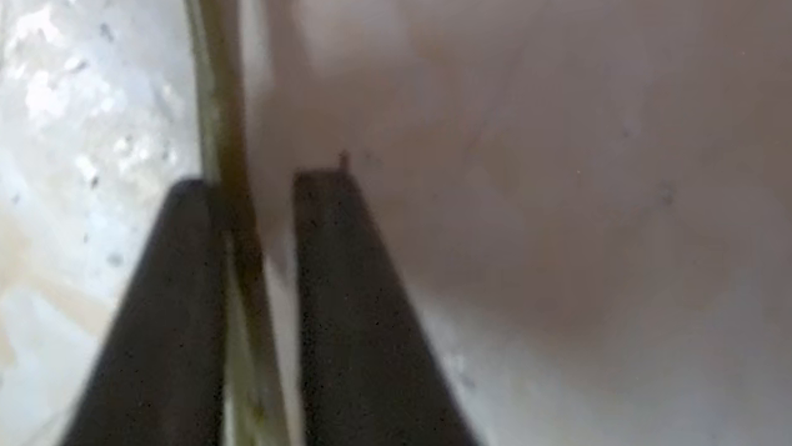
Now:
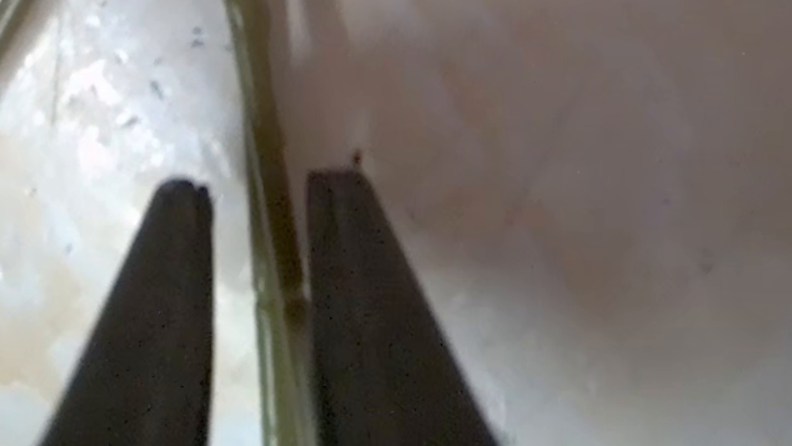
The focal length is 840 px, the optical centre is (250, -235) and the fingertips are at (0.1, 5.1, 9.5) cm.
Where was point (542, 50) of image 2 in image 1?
out of view
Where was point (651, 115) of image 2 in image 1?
[609, 47]
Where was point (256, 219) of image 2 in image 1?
[207, 164]
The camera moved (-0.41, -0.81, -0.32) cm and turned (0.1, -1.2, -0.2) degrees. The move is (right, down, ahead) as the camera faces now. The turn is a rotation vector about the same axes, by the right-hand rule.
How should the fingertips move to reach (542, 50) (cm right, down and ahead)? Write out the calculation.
Same point in image 1: out of view, so can't triangulate
Estimated depth ≈ 10.2 cm
Right of the camera ≈ 3.5 cm
Down from the camera ≈ 3.2 cm
From the fingertips = (right, down, depth) − fingertips = (3.5, 3.2, 10.2) − (0.1, 5.1, 9.5) = (3.4, -1.9, 0.7) cm
Between the fingers? maybe
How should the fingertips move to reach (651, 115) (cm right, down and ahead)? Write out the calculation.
Same point in image 1: (609, 47)
Lens distortion: small
Without the rotation = (609, 47) rotated by (-0.1, 1.2, 0.2) degrees = (629, 53)
Shift in y = 53 − 115 = -62 px
Pixels from centre = 53 − (-235) = 288 px
Depth = (focal length × move down − pixels from centre × move ahead) ÷ shift = (840 × (-0.81) − 288 × (-0.32)) ÷ (-62) = (-680.4 − (-92.16)) ÷ (-62) = -588.24 ÷ (-62) = 9.5 cm
Right of the camera ≈ 4.5 cm
Down from the camera ≈ 3.7 cm
From the fingertips = (right, down, depth) − fingertips = (4.5, 3.7, 9.5) − (0.1, 5.1, 9.5) = (4.4, -1.4, 0.0) cm
Between the fingers? maybe
